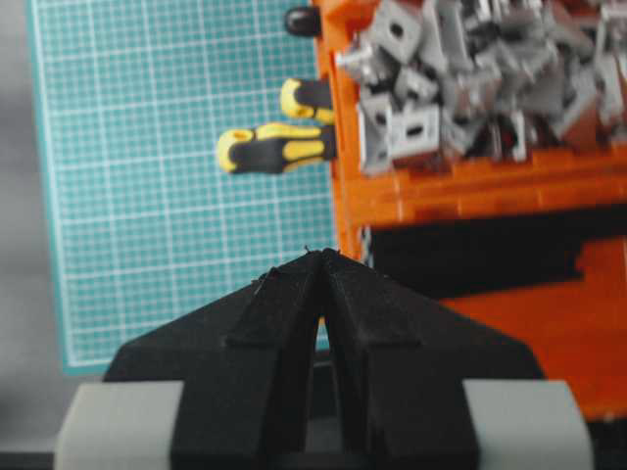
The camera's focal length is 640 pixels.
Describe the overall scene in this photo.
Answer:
A dark two-fingered gripper reaches in from the bottom over a work surface with a teal grid-lined mat on the left. On the right is an orange container holding a pile of silvery metal pieces, with a long black object in front of the pile. Yellow and black handles stick out over the mat from the container's left side.
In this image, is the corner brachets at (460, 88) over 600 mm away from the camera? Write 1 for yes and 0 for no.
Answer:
0
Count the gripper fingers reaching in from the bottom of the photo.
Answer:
Two fingers
